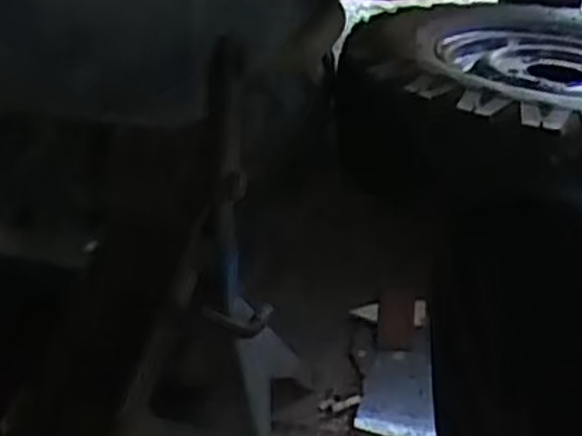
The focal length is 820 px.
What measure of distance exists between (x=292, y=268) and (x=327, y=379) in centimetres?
38.3

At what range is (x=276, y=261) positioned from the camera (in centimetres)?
129.9

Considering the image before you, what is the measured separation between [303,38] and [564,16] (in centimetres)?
84.2

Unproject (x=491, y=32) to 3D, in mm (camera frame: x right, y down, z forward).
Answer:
(375, -347, 1500)

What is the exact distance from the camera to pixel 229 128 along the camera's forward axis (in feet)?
1.882

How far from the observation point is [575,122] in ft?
3.571

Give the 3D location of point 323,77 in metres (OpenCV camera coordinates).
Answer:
(0.045, -0.194, 1.128)

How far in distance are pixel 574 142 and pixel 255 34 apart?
457mm

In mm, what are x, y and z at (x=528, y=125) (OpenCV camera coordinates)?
(328, -128, 1106)

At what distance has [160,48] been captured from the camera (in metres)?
0.549

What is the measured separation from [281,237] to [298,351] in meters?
0.342

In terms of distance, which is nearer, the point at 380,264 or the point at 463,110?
the point at 463,110

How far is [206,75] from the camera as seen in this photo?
0.549 meters

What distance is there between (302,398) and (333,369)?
58 millimetres

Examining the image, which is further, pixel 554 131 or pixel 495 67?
pixel 495 67

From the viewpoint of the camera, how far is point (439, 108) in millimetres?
1127

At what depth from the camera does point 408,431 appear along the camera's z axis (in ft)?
2.921

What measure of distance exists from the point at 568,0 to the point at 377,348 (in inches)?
39.86

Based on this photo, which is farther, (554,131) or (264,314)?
(554,131)

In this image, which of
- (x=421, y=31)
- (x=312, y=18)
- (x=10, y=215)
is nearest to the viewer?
(x=312, y=18)

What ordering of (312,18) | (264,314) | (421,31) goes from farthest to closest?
1. (421,31)
2. (312,18)
3. (264,314)

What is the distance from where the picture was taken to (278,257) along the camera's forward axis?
4.253 ft

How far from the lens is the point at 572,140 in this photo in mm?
1082
